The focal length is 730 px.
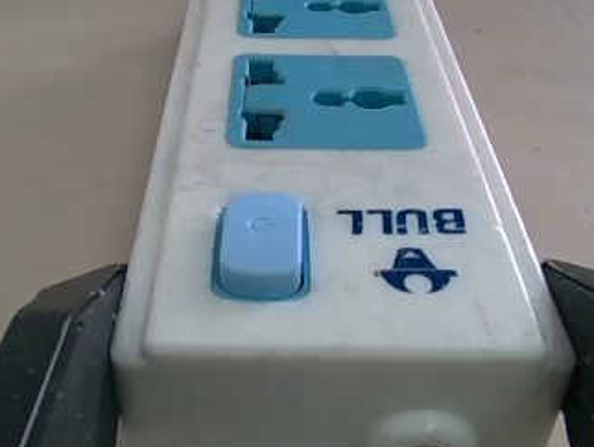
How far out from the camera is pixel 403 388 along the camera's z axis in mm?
88

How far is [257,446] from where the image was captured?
3.73 inches

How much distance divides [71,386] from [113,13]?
0.178 meters

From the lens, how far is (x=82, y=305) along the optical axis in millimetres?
83

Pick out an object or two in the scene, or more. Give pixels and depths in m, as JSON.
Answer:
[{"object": "power strip", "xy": [338, 178], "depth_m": 0.111}]

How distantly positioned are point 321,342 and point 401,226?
24mm

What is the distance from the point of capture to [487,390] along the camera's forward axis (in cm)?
8.8

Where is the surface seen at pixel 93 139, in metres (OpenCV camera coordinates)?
(-0.049, -0.020, 0.172)

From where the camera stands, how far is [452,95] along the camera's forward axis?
134mm

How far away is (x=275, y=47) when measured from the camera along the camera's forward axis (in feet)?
0.482

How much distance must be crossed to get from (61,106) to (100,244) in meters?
0.057

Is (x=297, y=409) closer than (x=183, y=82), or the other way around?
(x=297, y=409)

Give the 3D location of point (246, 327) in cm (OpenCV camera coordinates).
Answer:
(-0.6, 1.3, 8.7)

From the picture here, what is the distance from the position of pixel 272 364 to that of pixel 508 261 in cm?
3.5

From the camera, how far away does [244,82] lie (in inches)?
5.30

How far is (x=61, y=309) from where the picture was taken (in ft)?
0.266

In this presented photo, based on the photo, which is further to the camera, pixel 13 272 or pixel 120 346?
pixel 13 272

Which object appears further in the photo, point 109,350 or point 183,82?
point 183,82
